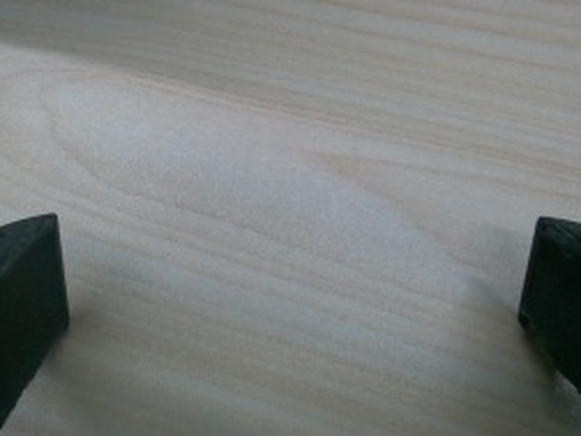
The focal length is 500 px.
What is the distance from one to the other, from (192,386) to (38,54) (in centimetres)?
9.4

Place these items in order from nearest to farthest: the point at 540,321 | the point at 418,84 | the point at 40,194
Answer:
the point at 540,321, the point at 40,194, the point at 418,84

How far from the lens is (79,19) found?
131 millimetres

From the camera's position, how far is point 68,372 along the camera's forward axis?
0.303 ft

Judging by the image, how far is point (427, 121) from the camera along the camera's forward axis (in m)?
0.12

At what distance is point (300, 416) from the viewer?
0.09 metres

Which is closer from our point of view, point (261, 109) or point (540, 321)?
point (540, 321)

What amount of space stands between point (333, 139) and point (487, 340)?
0.05 metres

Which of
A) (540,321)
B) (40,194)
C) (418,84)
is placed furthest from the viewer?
(418,84)

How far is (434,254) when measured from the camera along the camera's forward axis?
0.11m

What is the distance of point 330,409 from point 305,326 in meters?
0.02

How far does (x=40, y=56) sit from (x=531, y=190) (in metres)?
0.12

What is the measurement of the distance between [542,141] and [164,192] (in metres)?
0.09

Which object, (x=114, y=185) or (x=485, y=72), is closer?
(x=114, y=185)

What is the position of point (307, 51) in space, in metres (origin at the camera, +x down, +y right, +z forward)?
(-0.044, 0.004, 0.131)

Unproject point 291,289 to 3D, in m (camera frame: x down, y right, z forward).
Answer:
(0.014, 0.000, 0.103)

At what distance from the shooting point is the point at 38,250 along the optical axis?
0.237ft

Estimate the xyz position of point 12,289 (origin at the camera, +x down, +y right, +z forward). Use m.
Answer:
(0.010, -0.038, 0.066)

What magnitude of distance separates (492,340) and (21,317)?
0.09 m

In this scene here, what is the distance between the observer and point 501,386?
0.10 m

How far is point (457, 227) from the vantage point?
0.11m

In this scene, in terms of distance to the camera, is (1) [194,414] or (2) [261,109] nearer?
(1) [194,414]

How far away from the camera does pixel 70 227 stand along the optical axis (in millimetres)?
105
